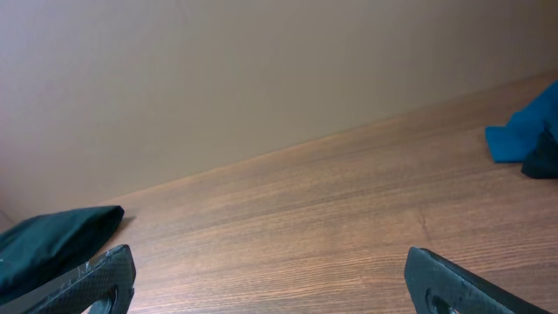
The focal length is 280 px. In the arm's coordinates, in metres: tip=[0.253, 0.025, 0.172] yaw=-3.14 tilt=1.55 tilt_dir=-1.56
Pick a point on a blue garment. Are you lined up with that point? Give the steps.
Blue garment: at (510, 139)
Spot straight below the gripper: below the picture
Error right in the picture ≈ 0.267 m
Error up in the picture ≈ 0.281 m
Picture right, in the arm's axes = (cos(yaw), sin(yaw)) = (cos(-3.14), sin(-3.14)) = (-1.000, -0.002)
Picture up, in the arm's axes = (-sin(yaw), cos(yaw)) = (0.002, -1.000)
Move = error right × picture right + error up × picture up = 0.267 × (-1.000, -0.002) + 0.281 × (0.002, -1.000) = (-0.266, -0.282) m
Goal = tip + move = (0.253, 0.025) + (-0.266, -0.282) = (-0.013, -0.257) m
Length of the move = √((-0.266)² + (-0.282)²) = 0.388 m
Lined up (within 0.02 m)? 0.388 ≥ 0.02, so no
